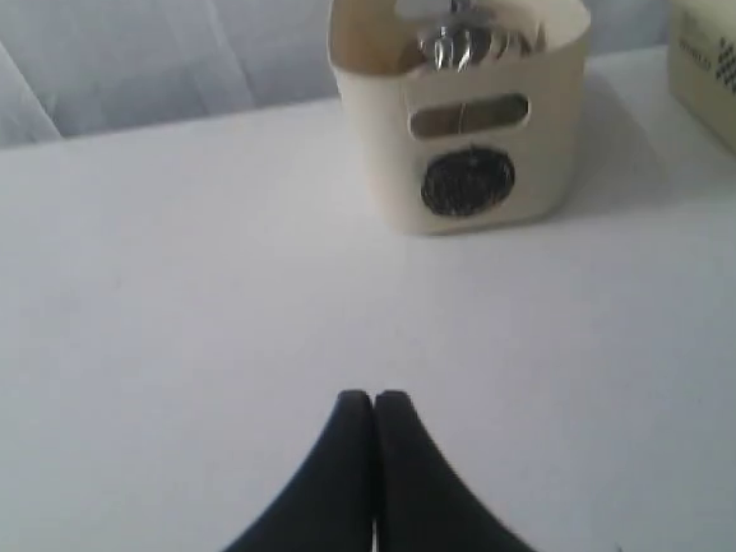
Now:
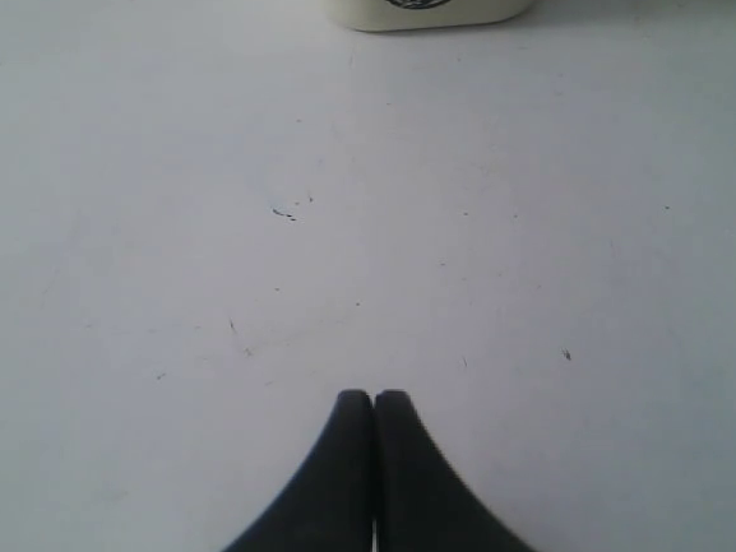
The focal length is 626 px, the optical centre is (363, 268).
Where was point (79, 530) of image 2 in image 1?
out of view
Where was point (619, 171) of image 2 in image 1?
[652, 363]
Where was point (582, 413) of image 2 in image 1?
out of view
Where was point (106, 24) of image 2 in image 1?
[205, 242]
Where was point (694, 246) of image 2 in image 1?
[727, 438]
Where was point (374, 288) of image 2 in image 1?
hidden
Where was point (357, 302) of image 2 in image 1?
hidden
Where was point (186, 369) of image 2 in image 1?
out of view
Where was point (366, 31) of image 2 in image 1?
[419, 234]
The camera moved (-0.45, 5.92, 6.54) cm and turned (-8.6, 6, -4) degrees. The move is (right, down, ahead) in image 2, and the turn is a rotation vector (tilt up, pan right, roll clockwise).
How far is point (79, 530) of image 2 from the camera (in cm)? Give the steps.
Match in image 1: out of view, so can't triangulate
Depth ≈ 22.6 cm
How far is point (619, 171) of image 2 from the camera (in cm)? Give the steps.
Match in image 1: (652, 363)
Lens distortion: small
Corrected for the turn = (652, 363) rotated by (8.6, -6, 4) degrees = (569, 283)
Disparity in y = 283 − 171 = 112 px
Pixels from centre = 283 − 268 = 15 px
Depth = (focal length × move down − pixels from centre × move ahead) ÷ disparity = (626 × 5.92 − 15 × 6.54) ÷ 112 = (3705.92 − 98.1) ÷ 112 = 3607.82 ÷ 112 = 32.2 cm
